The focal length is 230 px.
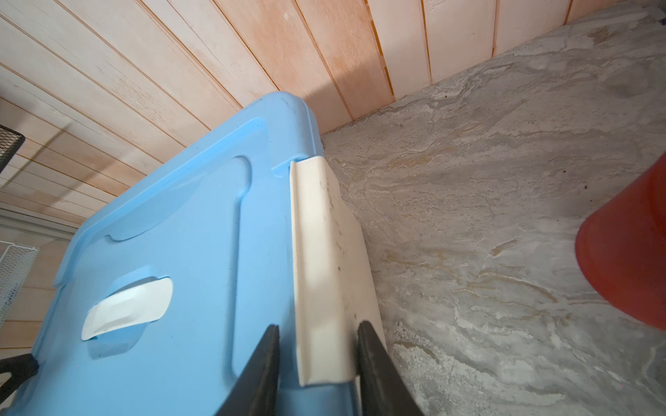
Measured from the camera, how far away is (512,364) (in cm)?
18.4

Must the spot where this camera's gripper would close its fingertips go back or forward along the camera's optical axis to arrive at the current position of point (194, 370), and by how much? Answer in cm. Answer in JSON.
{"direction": "forward", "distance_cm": 1.9}

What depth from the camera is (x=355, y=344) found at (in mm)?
84

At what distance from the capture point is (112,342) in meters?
0.16

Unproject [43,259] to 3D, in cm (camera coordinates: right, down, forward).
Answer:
(-73.5, 14.2, 62.6)

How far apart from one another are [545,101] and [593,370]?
22.6 cm

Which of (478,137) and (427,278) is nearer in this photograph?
(427,278)

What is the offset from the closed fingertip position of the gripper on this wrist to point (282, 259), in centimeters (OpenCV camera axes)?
(-1.5, -2.6, 1.6)

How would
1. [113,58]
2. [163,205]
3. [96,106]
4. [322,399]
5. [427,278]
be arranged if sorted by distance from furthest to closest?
1. [96,106]
2. [113,58]
3. [427,278]
4. [163,205]
5. [322,399]

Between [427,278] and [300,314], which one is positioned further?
[427,278]

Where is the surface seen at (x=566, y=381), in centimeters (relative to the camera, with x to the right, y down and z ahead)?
(18.1, 12.0, 16.8)

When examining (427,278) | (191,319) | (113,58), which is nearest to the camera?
(191,319)

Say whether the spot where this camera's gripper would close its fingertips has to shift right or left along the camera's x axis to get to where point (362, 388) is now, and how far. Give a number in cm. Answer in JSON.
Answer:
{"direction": "right", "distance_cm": 1.7}

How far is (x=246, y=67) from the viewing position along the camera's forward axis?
11.81 inches

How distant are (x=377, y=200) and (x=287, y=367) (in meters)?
0.23

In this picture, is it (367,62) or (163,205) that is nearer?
(163,205)

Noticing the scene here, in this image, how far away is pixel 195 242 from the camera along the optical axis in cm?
15.2

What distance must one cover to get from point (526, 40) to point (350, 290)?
36.1 cm

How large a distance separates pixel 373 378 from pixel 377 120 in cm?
32.9

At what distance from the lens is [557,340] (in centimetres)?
17.7

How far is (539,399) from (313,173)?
22.9cm

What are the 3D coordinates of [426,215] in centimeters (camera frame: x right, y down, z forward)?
(12.3, 1.3, 25.9)

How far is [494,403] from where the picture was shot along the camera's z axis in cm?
18.2

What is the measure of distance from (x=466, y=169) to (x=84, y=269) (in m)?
0.41

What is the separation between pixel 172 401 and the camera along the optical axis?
0.373 ft

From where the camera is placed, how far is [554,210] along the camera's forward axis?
0.21m

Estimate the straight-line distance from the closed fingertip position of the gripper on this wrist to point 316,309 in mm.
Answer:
13
